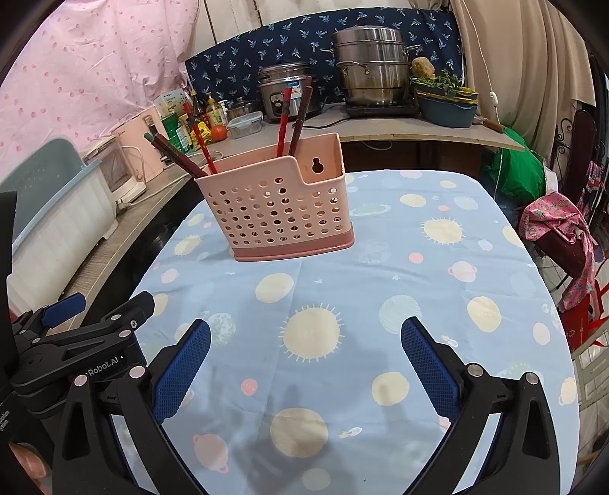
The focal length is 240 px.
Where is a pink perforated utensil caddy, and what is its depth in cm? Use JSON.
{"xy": [284, 206], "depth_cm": 28.4}
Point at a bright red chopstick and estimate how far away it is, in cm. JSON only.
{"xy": [288, 90], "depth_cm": 24.7}
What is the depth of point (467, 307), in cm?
21.7
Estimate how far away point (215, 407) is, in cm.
19.9
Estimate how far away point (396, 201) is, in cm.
38.4
